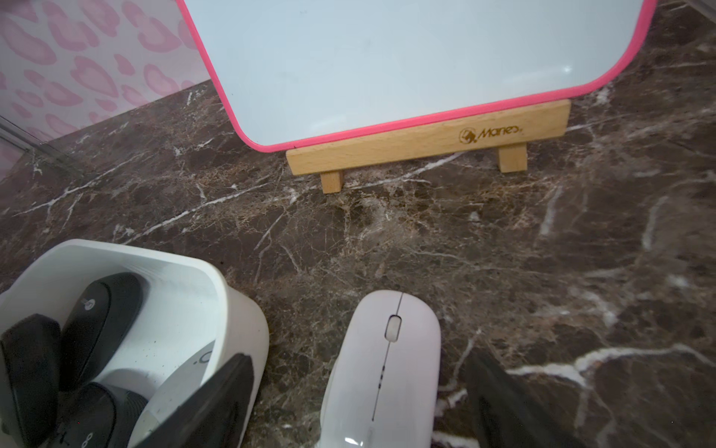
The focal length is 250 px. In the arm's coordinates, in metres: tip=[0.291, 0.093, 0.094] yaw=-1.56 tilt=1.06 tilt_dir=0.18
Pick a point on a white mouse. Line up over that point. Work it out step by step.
White mouse: pixel (381, 391)
Going straight down, the gripper lands at: (385, 377)
Offset right in the image ≈ -0.002 m
Offset up in the image ≈ -0.006 m
Image right, in the arm's axes = (cos(yaw), sin(yaw)) = (cos(-1.56), sin(-1.56)) = (0.011, -1.000)
Image up, in the arm's axes = (-sin(yaw), cos(yaw)) = (1.000, 0.011)
Move = offset right * image right + offset up * image up = -0.002 * (0.011, -1.000) + (-0.006) * (1.000, 0.011) = (-0.006, 0.002) m
Target = tip + move = (0.291, 0.093) + (-0.006, 0.002) = (0.285, 0.095) m
Length of the move = sqrt((-0.006)^2 + 0.002^2) = 0.006 m
Already lined up (within 0.02 m)? 0.006 < 0.02, so yes
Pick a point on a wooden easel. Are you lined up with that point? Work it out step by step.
Wooden easel: pixel (503, 129)
Going straight down, the gripper lands at: (385, 377)
Offset right in the image ≈ 0.091 m
Offset up in the image ≈ 0.126 m
Image right, in the arm's axes = (cos(yaw), sin(yaw)) = (cos(-1.56), sin(-1.56)) = (0.011, -1.000)
Image up, in the arm's axes = (-sin(yaw), cos(yaw)) = (1.000, 0.011)
Move = offset right * image right + offset up * image up = 0.091 * (0.011, -1.000) + 0.126 * (1.000, 0.011) = (0.127, -0.090) m
Target = tip + move = (0.291, 0.093) + (0.127, -0.090) = (0.418, 0.003) m
Length of the move = sqrt(0.127^2 + (-0.090)^2) = 0.156 m
Lined up (within 0.02 m)? 0.156 >= 0.02, so no
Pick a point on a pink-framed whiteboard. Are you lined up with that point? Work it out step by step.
Pink-framed whiteboard: pixel (324, 70)
Going straight down, the gripper lands at: (385, 377)
Offset right in the image ≈ -0.018 m
Offset up in the image ≈ 0.175 m
Image right, in the arm's axes = (cos(yaw), sin(yaw)) = (cos(-1.56), sin(-1.56)) = (0.011, -1.000)
Image up, in the arm's axes = (-sin(yaw), cos(yaw)) = (1.000, 0.011)
Move = offset right * image right + offset up * image up = -0.018 * (0.011, -1.000) + 0.175 * (1.000, 0.011) = (0.175, 0.020) m
Target = tip + move = (0.291, 0.093) + (0.175, 0.020) = (0.466, 0.113) m
Length of the move = sqrt(0.175^2 + 0.020^2) = 0.176 m
Lined up (within 0.02 m)? 0.176 >= 0.02, so no
